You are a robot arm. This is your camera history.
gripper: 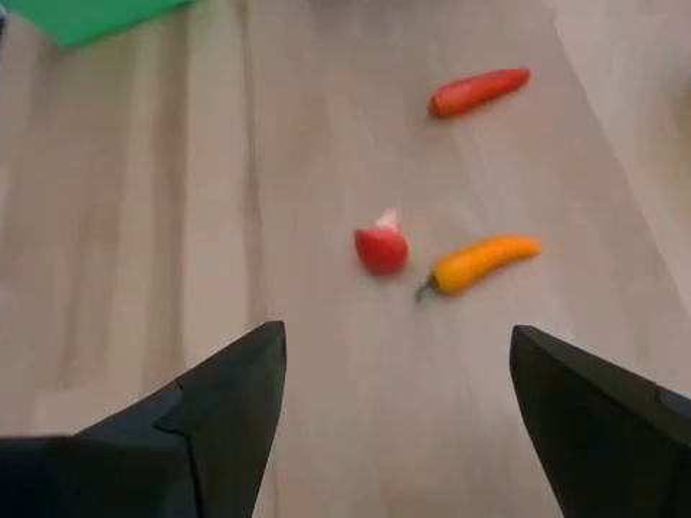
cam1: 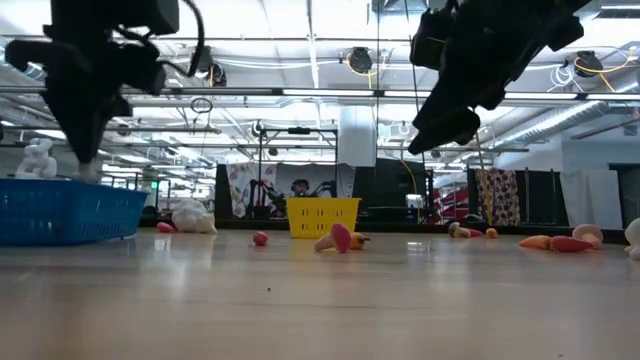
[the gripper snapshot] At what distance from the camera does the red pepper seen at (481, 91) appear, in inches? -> 9.9
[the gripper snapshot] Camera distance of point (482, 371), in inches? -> 7.9
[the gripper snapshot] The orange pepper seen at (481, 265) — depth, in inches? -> 8.3
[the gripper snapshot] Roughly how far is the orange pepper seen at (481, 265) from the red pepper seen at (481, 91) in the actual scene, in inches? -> 4.0
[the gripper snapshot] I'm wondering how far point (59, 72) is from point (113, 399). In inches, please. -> 10.8
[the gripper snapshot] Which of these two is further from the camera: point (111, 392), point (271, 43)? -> point (271, 43)
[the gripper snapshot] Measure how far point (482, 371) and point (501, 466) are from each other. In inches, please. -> 1.5
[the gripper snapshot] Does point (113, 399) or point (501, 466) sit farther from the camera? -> point (113, 399)
